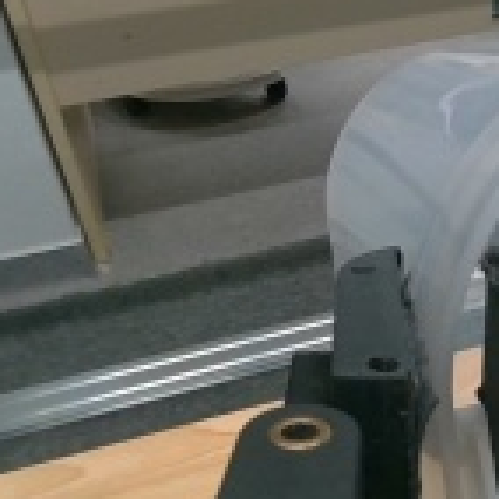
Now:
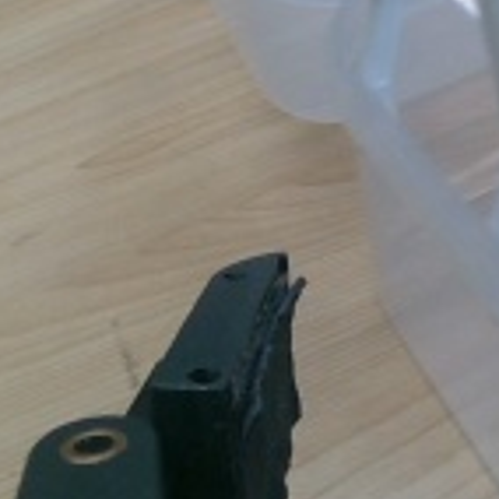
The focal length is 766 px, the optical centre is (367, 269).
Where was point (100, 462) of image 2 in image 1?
on the gripper
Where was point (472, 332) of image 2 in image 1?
out of view
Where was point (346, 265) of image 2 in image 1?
out of view
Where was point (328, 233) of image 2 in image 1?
out of view
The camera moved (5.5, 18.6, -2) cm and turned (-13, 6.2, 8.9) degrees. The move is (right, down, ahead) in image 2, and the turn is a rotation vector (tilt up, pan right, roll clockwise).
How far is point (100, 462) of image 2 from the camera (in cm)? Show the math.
In image 1: it moves with the camera, so can't triangulate
Estimated depth ~ 6.7 cm
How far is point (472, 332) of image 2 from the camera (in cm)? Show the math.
In image 1: out of view, so can't triangulate
Estimated depth ~ 22.6 cm
